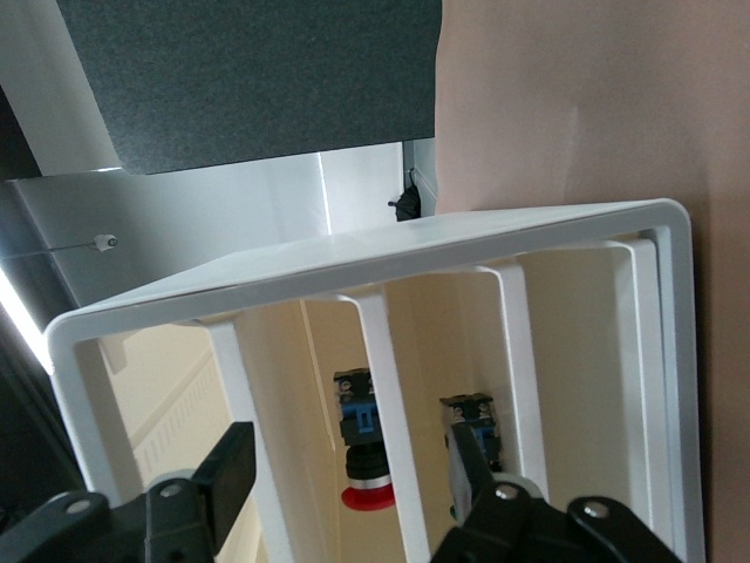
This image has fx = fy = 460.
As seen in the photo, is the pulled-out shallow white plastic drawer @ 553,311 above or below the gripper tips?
above

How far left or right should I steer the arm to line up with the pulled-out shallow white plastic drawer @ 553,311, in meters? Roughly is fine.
right 0.13 meters

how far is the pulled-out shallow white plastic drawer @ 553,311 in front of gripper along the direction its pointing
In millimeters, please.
about 141 millimeters

